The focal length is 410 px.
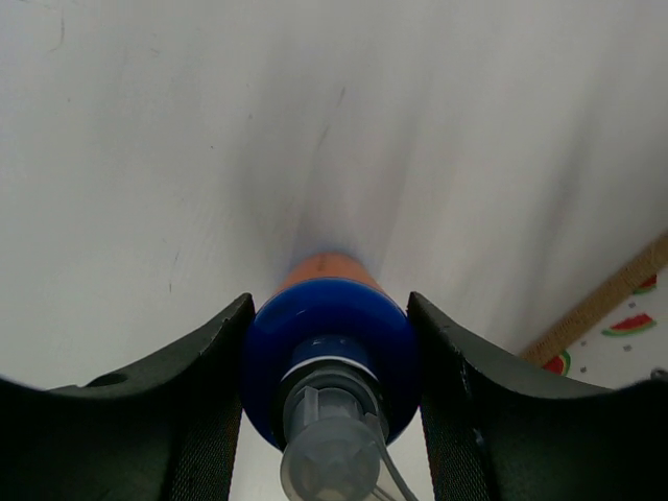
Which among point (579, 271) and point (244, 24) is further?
point (579, 271)

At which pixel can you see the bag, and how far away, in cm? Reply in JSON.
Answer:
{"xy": [616, 303], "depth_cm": 23.8}

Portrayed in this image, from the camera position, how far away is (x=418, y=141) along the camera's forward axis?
235 millimetres

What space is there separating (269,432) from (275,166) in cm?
15.9

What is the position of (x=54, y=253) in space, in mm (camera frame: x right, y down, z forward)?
(-169, 0, 241)

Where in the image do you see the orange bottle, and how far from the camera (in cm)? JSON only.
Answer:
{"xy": [329, 334], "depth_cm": 10.7}

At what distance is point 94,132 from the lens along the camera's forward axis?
232 mm

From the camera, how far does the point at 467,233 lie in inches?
9.53

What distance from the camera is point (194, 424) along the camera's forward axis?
0.08 metres

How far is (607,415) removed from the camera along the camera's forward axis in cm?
4.4

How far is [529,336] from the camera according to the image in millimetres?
251

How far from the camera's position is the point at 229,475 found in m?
0.11

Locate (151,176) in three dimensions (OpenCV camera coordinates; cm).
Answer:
(-10.8, -4.5, 23.6)

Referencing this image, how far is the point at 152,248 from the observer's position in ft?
0.79

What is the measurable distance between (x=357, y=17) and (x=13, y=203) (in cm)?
22.6

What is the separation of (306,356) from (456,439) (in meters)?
0.04

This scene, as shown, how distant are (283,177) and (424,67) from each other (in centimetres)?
10.2
